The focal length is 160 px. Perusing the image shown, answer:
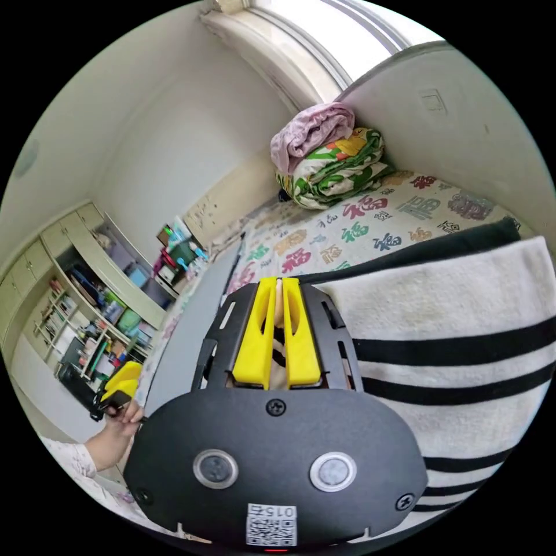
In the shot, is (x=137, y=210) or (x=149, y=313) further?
(x=149, y=313)

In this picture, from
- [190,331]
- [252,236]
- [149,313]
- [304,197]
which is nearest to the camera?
[190,331]

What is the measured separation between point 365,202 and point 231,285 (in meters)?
0.841

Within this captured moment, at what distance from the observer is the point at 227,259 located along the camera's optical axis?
1.298 m

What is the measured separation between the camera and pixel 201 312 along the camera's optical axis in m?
0.831

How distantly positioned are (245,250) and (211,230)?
4.734 ft

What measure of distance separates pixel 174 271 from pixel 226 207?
52.32 inches

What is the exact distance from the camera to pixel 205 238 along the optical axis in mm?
2359

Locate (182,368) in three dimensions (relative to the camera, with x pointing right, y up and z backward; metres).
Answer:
(-0.399, -0.373, -0.560)

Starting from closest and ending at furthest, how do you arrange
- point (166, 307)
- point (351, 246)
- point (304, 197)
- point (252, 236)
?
point (351, 246)
point (304, 197)
point (252, 236)
point (166, 307)

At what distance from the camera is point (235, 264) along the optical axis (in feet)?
3.568

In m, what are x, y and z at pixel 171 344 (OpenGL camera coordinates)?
(-0.610, -0.372, -0.788)

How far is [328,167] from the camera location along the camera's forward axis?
778mm

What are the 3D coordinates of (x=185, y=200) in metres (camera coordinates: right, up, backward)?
(-1.403, 1.217, -2.106)

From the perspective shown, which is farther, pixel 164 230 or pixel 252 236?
pixel 164 230

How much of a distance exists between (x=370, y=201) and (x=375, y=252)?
0.429 m

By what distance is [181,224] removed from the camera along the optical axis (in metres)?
2.262

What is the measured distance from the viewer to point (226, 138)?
163.2 centimetres

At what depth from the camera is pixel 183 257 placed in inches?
87.48

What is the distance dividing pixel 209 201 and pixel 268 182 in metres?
0.899

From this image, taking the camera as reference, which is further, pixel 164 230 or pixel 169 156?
pixel 164 230

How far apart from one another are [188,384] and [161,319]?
2.910m

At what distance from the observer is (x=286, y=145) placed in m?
0.778
